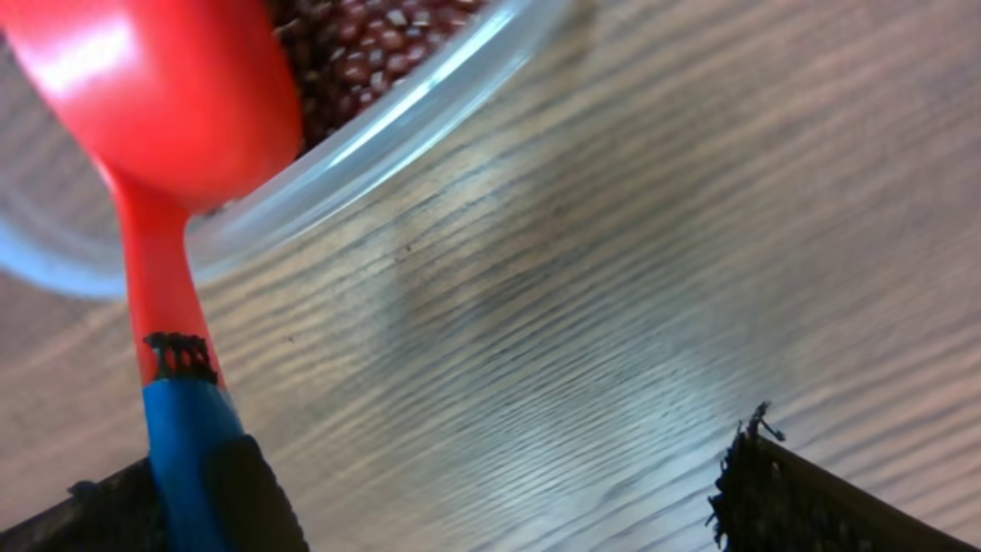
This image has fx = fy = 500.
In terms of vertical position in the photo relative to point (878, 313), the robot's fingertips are further down.
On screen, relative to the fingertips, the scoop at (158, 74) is higher.
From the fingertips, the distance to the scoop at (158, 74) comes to 113 millimeters.
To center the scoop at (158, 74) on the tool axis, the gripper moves 77 millimeters left and 66 millimeters up.
